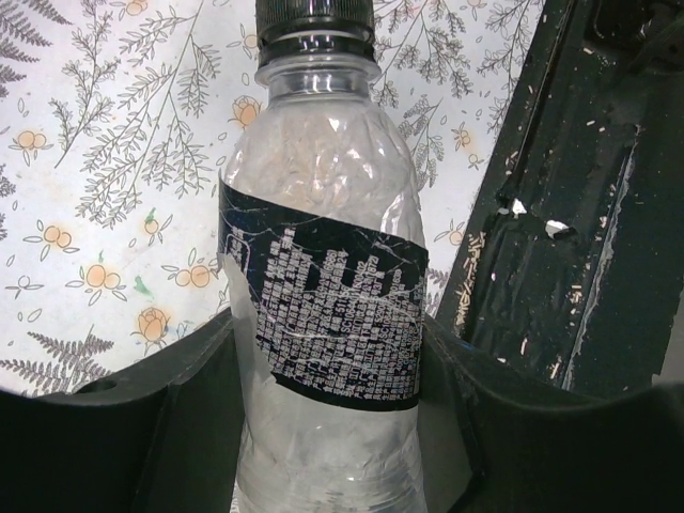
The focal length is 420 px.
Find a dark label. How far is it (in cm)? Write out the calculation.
Location: (338, 288)
Edges: (289, 388), (340, 222)
Size in the image = √((340 − 289)² + (388 − 222)²) = 174 px
Real size ≈ 3.9 cm
Depth = focal length × real size / size in the image = 420 × 3.9 / 174 = 9.4 cm
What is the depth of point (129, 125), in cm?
25.4
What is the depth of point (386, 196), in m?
0.092
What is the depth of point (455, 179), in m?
0.261
